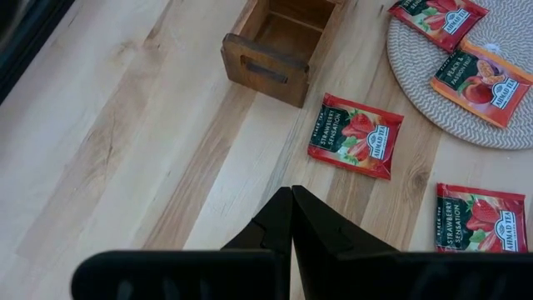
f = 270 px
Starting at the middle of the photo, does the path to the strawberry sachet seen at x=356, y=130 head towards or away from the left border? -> away from
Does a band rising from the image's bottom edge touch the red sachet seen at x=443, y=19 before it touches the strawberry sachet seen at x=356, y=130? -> no
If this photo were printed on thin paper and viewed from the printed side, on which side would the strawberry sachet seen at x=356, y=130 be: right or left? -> right
